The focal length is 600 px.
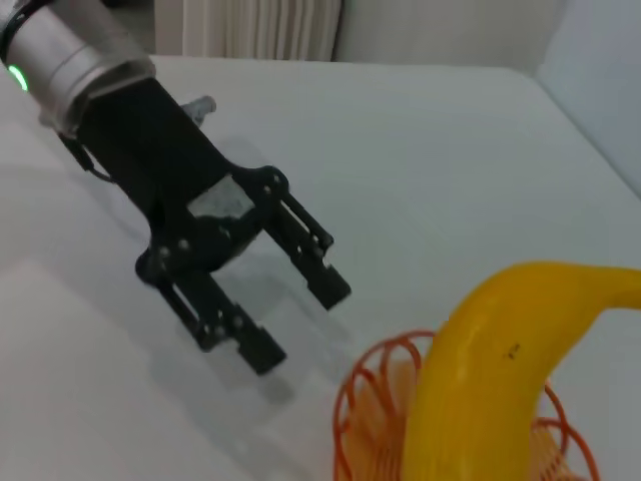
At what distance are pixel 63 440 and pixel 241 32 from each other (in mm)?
1225

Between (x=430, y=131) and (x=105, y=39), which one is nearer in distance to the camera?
(x=105, y=39)

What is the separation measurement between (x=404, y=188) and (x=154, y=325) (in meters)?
0.22

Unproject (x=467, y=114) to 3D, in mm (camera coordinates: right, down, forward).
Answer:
(131, -119, 570)

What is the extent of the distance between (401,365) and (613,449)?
12.3 centimetres

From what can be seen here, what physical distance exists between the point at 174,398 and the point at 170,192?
0.11 meters

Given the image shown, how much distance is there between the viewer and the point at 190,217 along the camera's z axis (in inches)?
11.07

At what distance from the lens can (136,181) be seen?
0.952ft

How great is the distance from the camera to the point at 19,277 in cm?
35.4

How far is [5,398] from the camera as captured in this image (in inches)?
11.81

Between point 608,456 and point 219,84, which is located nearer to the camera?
point 608,456

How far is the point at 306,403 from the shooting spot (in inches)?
12.80

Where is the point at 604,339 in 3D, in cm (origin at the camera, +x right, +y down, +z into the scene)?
(17.9, 6.3, 39.5)

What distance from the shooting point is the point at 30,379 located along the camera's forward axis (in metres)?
0.31

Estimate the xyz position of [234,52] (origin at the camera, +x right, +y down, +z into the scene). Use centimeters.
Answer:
(-21.3, -43.8, 141.1)

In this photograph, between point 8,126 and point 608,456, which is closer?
point 608,456

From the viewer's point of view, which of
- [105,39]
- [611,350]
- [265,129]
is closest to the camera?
[105,39]

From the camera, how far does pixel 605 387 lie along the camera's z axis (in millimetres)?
367

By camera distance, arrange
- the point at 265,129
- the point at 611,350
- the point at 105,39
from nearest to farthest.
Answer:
1. the point at 105,39
2. the point at 611,350
3. the point at 265,129

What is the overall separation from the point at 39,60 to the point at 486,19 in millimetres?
743

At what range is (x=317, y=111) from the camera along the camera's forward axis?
1.749 feet

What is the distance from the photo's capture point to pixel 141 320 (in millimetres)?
346

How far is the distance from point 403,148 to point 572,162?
15.4 centimetres
